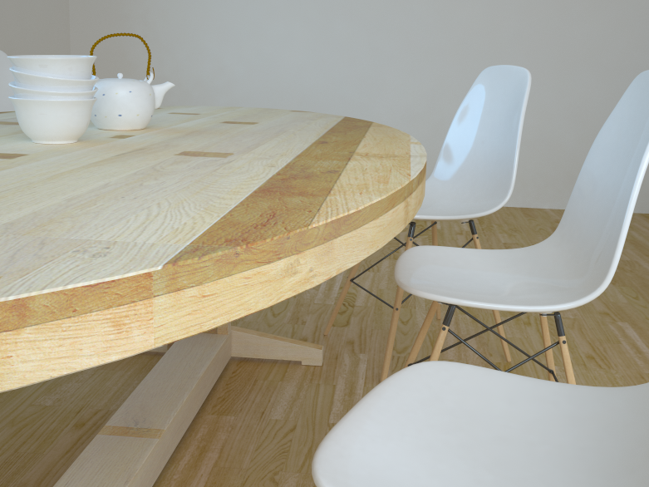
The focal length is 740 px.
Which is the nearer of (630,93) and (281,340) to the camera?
(630,93)

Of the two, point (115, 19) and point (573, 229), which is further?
point (115, 19)

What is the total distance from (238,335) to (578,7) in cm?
332

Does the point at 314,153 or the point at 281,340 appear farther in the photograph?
the point at 281,340

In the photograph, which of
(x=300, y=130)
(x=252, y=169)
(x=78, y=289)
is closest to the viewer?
(x=78, y=289)

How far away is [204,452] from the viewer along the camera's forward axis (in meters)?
1.74

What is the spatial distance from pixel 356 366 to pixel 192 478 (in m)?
0.71

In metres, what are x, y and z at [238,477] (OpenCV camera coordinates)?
(-0.19, 0.50, 1.64)

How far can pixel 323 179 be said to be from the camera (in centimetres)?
105

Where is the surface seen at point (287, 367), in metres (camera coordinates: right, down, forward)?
(-0.11, 0.36, 2.20)

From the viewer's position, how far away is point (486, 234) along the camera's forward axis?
3.94 metres

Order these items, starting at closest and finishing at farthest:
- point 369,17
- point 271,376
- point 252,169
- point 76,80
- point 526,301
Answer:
1. point 252,169
2. point 76,80
3. point 526,301
4. point 271,376
5. point 369,17

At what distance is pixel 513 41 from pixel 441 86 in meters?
0.52

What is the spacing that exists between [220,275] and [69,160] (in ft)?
1.99

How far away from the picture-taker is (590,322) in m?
2.63

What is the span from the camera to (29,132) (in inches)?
52.2

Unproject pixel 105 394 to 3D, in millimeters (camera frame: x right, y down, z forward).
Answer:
(-581, 397, 2014)

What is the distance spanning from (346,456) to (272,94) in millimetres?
4112

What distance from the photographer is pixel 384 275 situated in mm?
3149

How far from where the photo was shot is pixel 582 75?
4.48 metres

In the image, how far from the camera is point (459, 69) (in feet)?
15.0

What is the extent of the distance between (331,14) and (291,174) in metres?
3.74

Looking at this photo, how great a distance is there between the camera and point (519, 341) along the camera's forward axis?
244cm
